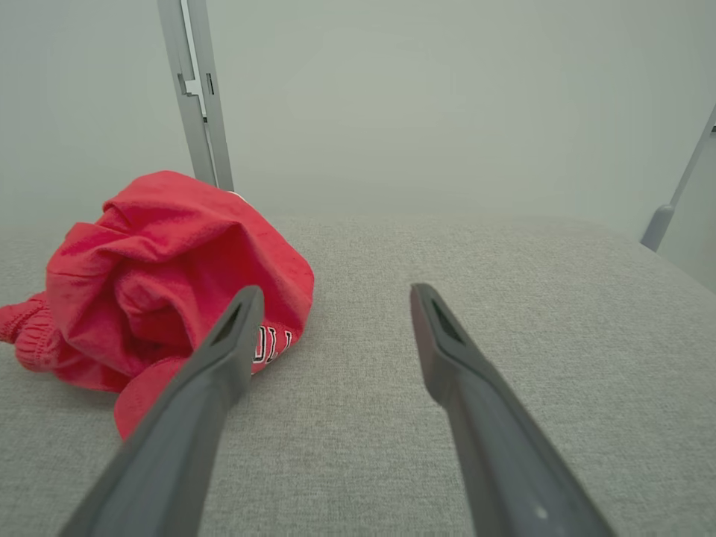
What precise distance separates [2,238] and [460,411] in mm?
524

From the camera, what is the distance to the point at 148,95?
630mm

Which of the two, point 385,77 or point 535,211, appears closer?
point 385,77

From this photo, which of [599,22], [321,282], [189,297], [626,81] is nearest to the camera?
[189,297]

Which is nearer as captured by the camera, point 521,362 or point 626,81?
point 521,362

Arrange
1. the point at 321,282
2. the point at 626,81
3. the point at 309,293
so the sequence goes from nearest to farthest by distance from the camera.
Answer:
the point at 309,293 → the point at 321,282 → the point at 626,81

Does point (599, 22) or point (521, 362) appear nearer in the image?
point (521, 362)

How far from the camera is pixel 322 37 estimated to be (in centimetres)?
61.5

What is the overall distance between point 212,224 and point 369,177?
1.998ft

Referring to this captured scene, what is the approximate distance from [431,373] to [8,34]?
88.2 centimetres

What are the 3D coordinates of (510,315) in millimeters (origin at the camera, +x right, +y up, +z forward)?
(117, -36, 296)

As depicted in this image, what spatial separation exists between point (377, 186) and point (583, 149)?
0.42 m

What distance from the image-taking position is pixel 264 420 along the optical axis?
203 millimetres

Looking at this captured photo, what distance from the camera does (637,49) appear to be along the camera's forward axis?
679 millimetres

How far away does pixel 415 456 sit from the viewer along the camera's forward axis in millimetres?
196

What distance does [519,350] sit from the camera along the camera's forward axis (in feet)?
0.87

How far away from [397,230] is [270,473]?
0.29 metres

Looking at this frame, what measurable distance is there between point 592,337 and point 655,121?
715 millimetres

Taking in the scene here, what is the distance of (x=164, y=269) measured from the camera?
173mm

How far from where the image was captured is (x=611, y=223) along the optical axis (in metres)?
0.88

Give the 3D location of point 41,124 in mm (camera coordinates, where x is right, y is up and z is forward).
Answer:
(-604, 276, 630)

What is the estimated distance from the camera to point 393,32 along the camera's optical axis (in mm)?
623

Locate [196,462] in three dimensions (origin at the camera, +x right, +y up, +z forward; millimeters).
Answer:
(-29, -35, 63)
